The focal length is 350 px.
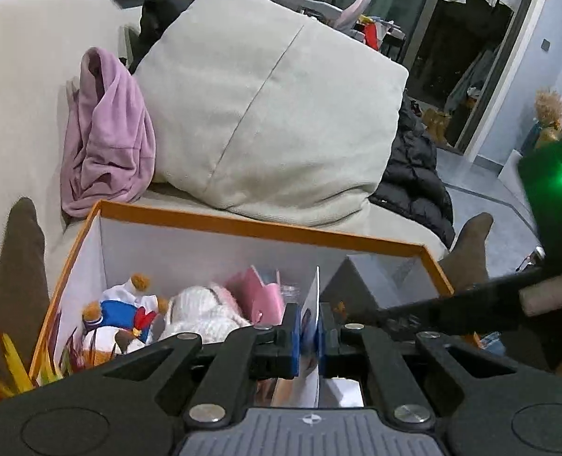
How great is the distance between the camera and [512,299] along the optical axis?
0.138 meters

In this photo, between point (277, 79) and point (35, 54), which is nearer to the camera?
point (35, 54)

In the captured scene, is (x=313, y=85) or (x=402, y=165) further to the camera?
(x=402, y=165)

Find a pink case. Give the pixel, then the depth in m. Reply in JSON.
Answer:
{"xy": [258, 295], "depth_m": 0.271}

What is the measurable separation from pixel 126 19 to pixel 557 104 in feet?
9.186

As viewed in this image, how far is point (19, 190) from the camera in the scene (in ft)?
0.997

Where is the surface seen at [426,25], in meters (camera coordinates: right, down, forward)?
(0.998, -1.449, 2.020)

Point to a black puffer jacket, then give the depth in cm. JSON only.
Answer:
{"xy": [416, 178], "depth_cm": 62.5}

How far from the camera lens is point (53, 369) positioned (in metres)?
0.147

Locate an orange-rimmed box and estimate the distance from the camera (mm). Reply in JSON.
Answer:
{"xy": [262, 231], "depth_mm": 280}

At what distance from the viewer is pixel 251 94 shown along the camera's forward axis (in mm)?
467

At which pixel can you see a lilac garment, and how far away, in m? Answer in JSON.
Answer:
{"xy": [108, 132], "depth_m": 0.370}

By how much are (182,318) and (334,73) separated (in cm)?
44.5

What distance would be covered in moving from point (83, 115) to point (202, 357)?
1.411ft

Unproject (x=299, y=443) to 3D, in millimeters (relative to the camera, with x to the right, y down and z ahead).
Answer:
(2, 36, 51)

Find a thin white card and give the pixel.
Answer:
[315, 309]

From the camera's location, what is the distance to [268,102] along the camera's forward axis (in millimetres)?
471

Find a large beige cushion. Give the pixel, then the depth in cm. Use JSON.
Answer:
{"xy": [272, 108], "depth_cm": 47.0}

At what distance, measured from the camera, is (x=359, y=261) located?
10.29 inches

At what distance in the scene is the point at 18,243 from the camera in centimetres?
27.1

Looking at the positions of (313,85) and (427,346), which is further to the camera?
(313,85)

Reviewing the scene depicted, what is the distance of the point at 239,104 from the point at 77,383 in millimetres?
444

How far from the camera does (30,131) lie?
1.050 feet
